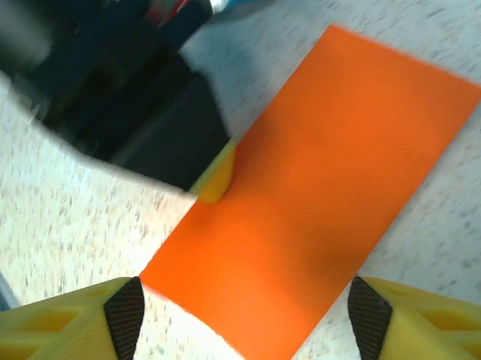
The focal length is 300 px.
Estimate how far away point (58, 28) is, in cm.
9.5
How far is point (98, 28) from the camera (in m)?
0.084
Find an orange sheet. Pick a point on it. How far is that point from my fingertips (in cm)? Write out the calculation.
Where the fingertips would meet: pixel (245, 292), depth ≈ 9.3 cm
Orange sheet: pixel (356, 129), depth ≈ 18.2 cm
Ahead = object depth − fingertip depth = 18.2 − 9.3 = 8.9 cm
Right of the fingertips ≈ 7.0 cm
Down from the fingertips ≈ -6.8 cm
Total distance = √(ahead² + right² + down²) = √(8.9² + 7.0² + (-6.8)²) = 13.2 cm
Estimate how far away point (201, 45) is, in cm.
22.6
